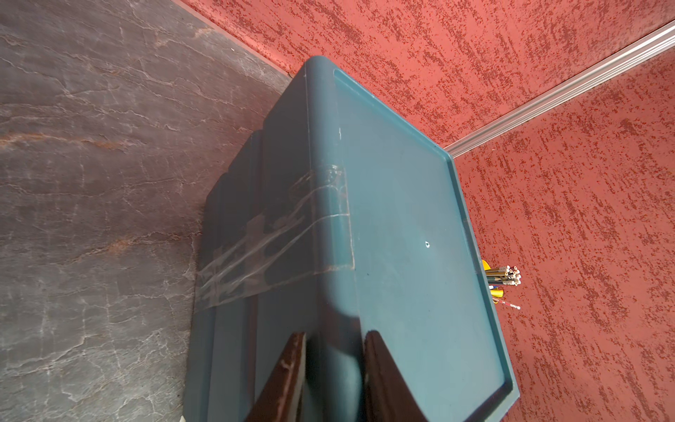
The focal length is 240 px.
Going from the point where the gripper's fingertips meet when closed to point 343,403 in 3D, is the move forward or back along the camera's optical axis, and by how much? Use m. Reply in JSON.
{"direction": "back", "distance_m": 0.018}

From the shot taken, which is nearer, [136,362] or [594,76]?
[136,362]

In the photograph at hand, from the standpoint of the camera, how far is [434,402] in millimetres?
123

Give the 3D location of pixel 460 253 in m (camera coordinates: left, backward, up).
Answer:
(-0.109, -0.206, -0.035)

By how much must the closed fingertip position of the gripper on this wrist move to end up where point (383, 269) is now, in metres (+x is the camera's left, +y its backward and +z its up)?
(-0.026, -0.033, 0.020)

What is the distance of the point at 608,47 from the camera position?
0.526 metres

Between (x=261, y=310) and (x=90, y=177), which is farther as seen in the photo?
(x=90, y=177)

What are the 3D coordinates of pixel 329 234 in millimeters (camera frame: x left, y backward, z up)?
(2, -98, -9)

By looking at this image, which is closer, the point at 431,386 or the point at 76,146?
the point at 431,386

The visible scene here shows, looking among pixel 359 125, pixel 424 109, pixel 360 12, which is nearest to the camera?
pixel 359 125

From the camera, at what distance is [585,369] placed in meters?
0.507

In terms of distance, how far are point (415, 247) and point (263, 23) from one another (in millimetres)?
466

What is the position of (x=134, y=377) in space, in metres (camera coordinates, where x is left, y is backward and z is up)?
(0.173, -0.204, -0.136)

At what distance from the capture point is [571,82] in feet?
1.952

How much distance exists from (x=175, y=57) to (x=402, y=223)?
14.81 inches

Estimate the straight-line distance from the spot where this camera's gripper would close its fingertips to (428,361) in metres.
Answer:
0.068

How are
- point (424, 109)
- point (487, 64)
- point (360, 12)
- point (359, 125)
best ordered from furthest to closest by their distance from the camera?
point (424, 109) → point (487, 64) → point (360, 12) → point (359, 125)

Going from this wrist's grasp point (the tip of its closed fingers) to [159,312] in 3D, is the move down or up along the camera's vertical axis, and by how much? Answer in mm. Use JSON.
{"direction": "down", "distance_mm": 43}

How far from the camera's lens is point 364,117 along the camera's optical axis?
0.558 ft

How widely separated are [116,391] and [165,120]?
0.868 ft

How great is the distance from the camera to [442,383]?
13.2 centimetres

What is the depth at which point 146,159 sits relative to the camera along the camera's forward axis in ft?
0.865

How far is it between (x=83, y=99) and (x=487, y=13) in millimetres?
623

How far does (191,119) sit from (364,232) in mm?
305

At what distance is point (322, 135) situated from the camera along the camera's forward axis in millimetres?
124

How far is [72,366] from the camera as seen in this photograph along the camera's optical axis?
18.4cm

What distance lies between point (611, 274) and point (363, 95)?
0.695m
